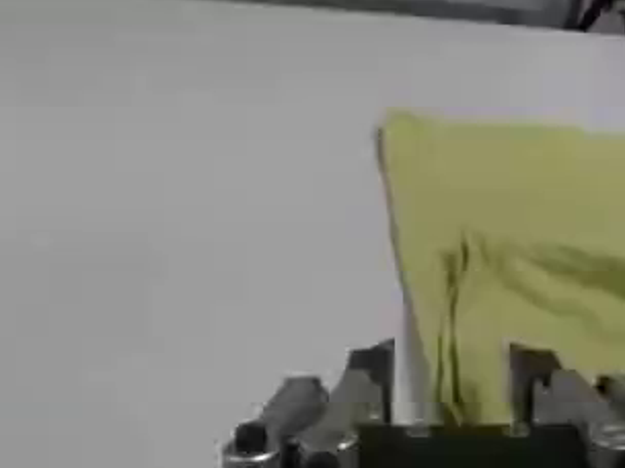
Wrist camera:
The spot at pixel (406, 310) lies at roughly 0.30 meters from the camera.
From the viewpoint of this photo, the spot at pixel (301, 212) is 0.36 meters away.
The scene depth at the spot at pixel (77, 411) is 0.25 meters.
For the spot at pixel (46, 118) versus the spot at pixel (35, 66), the deeper object is the spot at pixel (35, 66).
The spot at pixel (35, 66) and the spot at pixel (406, 310) are 0.36 meters apart.
